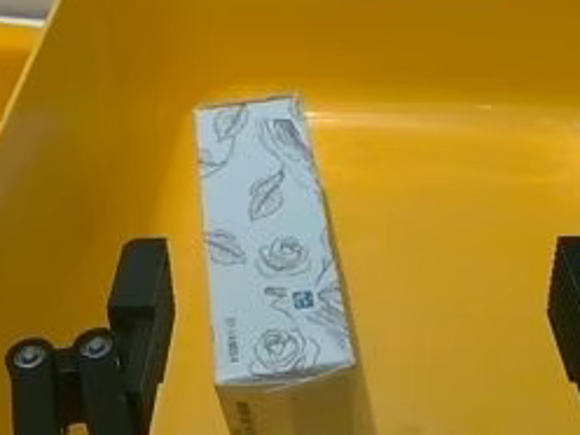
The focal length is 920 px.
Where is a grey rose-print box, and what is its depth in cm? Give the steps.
Position in the image: (281, 328)
Edge pixels: (209, 290), (336, 271)
Size in the image = √((336 − 209)² + (290 − 271)²) = 128 px
Physical size ≈ 3.4 cm
Depth = focal length × physical size ÷ size in the image = 920 × 3.4 ÷ 128 = 24.4 cm
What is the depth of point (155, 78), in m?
0.333
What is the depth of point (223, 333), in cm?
23.0
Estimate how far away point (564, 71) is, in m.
0.361
